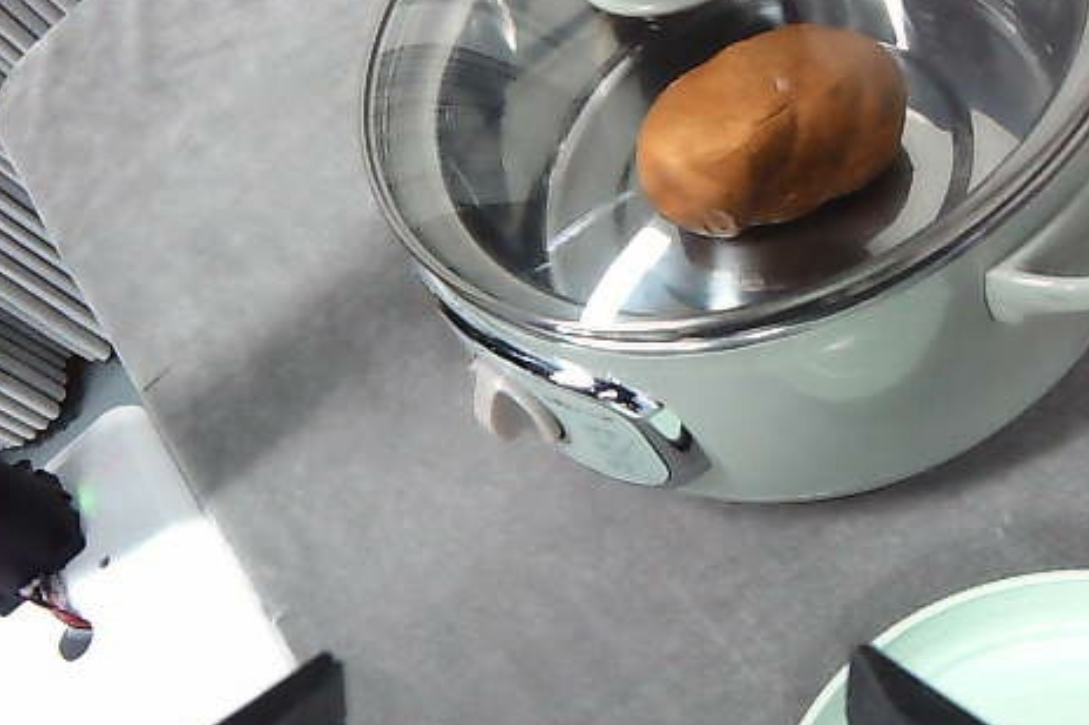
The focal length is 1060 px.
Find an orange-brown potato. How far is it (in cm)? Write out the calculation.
Position in the image: (773, 127)
Opposite edges: (644, 192), (896, 66)
Size in pixels = √((896 - 644)² + (192 - 66)²) = 282 px
Actual size ≈ 9.3 cm
Distance from the camera = focal length · actual size / size in pixels = 1060 · 9.3 / 282 = 35.0 cm
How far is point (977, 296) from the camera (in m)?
0.279
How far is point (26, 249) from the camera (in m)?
1.518
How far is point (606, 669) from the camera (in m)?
0.398
